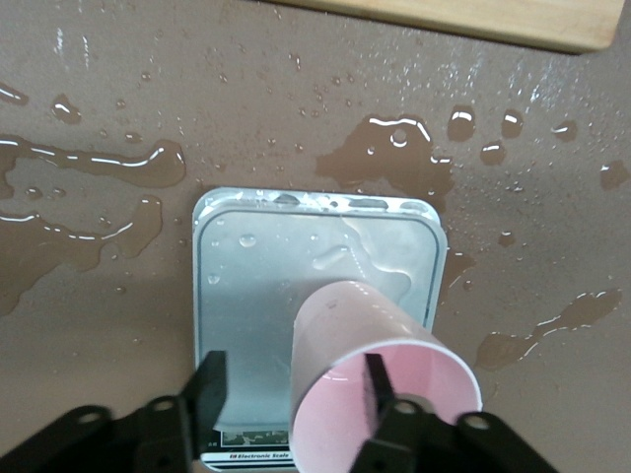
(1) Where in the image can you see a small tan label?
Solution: small tan label not visible
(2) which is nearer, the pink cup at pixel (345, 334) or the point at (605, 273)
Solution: the pink cup at pixel (345, 334)
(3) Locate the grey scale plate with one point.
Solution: (256, 285)
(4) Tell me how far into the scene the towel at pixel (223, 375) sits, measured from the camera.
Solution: not in view
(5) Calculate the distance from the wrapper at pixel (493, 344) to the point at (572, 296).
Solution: no wrapper visible
